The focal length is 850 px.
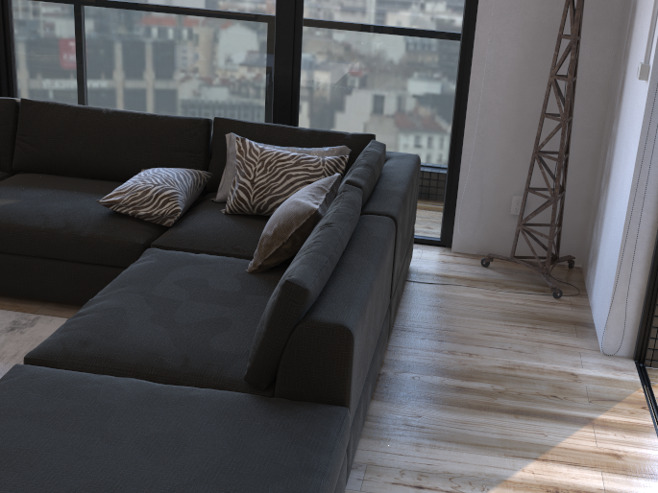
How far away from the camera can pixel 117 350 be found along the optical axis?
2.60 m

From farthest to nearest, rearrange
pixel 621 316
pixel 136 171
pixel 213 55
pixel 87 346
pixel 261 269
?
1. pixel 213 55
2. pixel 136 171
3. pixel 621 316
4. pixel 261 269
5. pixel 87 346

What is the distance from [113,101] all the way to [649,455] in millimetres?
3281

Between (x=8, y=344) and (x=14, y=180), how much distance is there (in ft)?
3.36

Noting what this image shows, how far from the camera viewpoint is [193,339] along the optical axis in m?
2.67

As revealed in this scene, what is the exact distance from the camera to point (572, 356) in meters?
3.47

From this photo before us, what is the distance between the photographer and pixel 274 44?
4415 millimetres

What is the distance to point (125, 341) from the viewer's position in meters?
2.64

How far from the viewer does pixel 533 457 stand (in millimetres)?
2793

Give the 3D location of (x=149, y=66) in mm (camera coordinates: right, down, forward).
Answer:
(-953, -960, 4586)

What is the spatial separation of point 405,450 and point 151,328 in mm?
910

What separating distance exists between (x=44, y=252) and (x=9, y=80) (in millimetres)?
1614

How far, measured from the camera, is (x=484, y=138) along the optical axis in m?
4.28

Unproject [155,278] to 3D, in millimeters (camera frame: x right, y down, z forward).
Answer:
(-610, 112, 3063)

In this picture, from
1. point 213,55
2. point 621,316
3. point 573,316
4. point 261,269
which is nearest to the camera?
point 261,269

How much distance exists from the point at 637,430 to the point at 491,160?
1.75m

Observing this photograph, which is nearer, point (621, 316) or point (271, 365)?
point (271, 365)

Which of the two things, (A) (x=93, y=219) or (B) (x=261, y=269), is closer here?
(B) (x=261, y=269)

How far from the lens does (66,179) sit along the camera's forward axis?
4.12 meters

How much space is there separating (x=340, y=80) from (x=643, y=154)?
5.74 ft

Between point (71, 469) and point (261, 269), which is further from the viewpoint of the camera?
point (261, 269)

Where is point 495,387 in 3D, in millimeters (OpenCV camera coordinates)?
(629, 536, 3206)

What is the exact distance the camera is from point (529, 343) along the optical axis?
3.56 m
